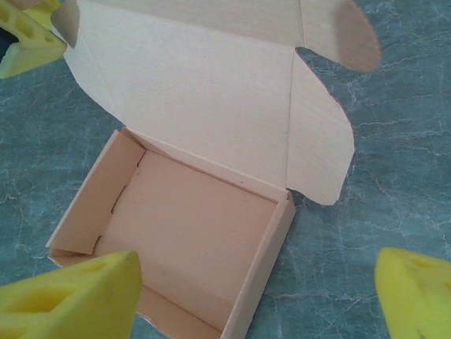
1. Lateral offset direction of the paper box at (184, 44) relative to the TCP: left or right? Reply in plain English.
The paper box? left.
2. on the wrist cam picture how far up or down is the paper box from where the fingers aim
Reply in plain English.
Roughly 2.0 inches up.
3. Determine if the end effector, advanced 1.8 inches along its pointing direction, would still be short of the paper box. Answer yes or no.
yes
